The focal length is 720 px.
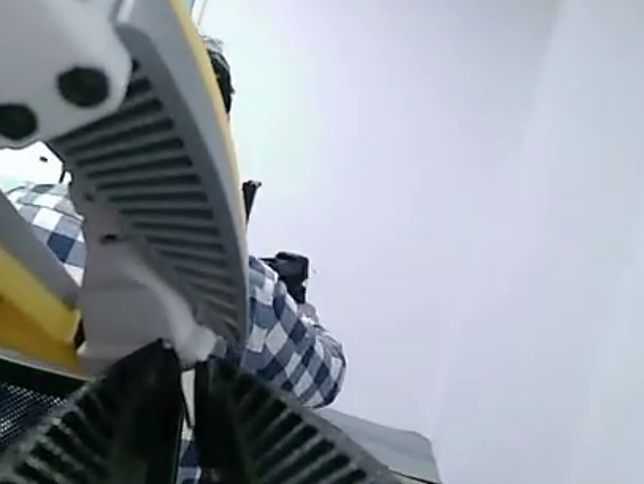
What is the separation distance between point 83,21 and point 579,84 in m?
1.656

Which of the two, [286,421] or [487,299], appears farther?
[487,299]

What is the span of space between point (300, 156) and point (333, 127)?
11.1 centimetres

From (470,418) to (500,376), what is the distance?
0.133m

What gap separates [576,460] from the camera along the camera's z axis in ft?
4.068

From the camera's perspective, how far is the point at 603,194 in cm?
139.1

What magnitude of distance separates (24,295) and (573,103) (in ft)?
5.319

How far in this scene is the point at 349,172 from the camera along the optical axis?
6.028ft

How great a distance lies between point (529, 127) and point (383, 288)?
509 millimetres

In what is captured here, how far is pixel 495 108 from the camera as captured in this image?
1817mm

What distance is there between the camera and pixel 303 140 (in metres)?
1.859

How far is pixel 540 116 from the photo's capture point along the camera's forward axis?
1.725 meters

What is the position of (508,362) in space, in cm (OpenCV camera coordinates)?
(38.0, 24.8, 152.0)

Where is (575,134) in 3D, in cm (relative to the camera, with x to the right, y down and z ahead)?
(52.0, -22.2, 155.9)

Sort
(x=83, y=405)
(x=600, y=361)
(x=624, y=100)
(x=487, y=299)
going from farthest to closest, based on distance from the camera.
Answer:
(x=487, y=299) > (x=624, y=100) > (x=600, y=361) > (x=83, y=405)

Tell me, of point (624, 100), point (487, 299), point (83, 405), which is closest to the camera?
point (83, 405)

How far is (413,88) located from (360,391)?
2.512ft

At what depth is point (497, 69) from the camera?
1829 mm

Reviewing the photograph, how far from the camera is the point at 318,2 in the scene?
6.219 ft

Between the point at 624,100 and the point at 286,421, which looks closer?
the point at 286,421

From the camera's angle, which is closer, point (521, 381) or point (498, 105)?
point (521, 381)

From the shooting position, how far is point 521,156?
1.764 m

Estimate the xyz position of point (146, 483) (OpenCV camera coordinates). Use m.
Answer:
(-0.025, 0.034, 0.100)
